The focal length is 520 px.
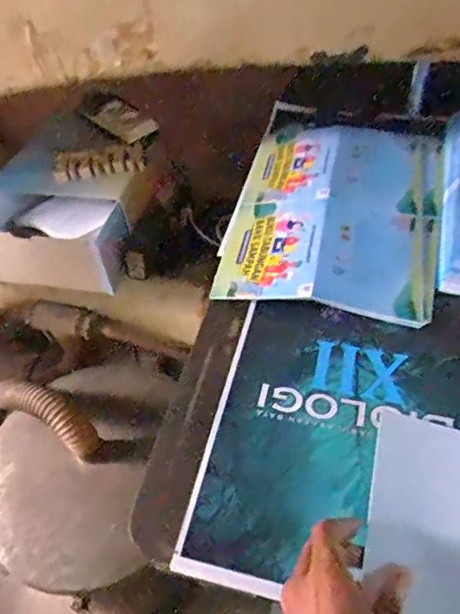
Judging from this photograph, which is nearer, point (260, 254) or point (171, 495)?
point (171, 495)

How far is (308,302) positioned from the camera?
51.8cm

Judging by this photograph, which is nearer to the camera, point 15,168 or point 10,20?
point 10,20

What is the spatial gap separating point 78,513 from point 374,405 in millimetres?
581

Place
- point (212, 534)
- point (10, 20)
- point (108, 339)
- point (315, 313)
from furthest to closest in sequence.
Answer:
point (108, 339) → point (10, 20) → point (315, 313) → point (212, 534)

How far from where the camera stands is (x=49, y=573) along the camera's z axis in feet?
2.57

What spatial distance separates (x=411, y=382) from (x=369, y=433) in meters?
0.07

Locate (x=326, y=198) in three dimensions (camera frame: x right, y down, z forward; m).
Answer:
(0.114, -0.128, 0.608)

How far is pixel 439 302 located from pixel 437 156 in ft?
0.84

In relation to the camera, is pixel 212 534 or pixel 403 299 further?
pixel 403 299

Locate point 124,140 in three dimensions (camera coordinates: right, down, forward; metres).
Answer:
(-0.177, -0.279, 0.865)

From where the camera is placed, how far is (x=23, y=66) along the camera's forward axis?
1.994 feet

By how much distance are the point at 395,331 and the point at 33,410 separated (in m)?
0.59

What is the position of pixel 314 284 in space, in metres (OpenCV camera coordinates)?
(0.084, -0.023, 0.516)

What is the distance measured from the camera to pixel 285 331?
512mm

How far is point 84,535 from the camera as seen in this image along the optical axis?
2.702 feet

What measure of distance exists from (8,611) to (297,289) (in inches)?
38.96

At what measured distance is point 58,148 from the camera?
81.5 centimetres

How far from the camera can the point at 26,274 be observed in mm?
827

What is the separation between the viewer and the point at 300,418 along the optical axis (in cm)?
45.5

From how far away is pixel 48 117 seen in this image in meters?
0.80

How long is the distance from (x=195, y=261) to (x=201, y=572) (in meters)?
0.60

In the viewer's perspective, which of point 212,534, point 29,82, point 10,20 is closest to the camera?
point 212,534
